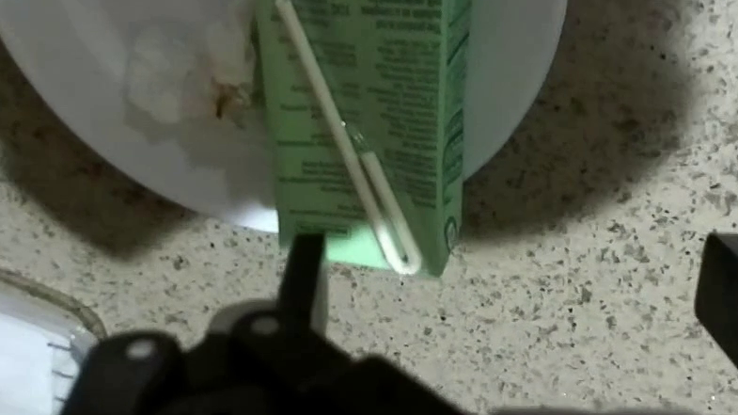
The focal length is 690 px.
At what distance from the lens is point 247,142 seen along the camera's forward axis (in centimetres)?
28.8

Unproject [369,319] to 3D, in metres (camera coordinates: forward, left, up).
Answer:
(0.357, -0.001, -0.057)

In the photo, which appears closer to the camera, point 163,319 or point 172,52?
point 172,52

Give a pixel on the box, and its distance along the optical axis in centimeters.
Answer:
(361, 94), 22.3 centimeters

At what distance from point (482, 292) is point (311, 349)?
23.0 cm

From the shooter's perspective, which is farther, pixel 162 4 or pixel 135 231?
pixel 135 231

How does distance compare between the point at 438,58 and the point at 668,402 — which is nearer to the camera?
the point at 438,58

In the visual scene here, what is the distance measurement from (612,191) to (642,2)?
0.080m

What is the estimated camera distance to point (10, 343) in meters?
0.397

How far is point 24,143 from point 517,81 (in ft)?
0.780

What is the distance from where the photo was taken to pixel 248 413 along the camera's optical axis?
11.6 cm

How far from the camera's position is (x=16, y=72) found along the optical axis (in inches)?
12.34

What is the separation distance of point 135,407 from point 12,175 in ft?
0.973

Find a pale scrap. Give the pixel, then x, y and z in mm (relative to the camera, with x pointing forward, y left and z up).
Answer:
(180, 71), at (275, 75, 54)

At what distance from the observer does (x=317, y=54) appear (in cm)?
22.1

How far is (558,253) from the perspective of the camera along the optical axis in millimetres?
307

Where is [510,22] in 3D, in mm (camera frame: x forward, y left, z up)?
(236, -49, 64)

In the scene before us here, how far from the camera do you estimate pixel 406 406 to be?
0.295 feet

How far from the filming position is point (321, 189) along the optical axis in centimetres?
24.7
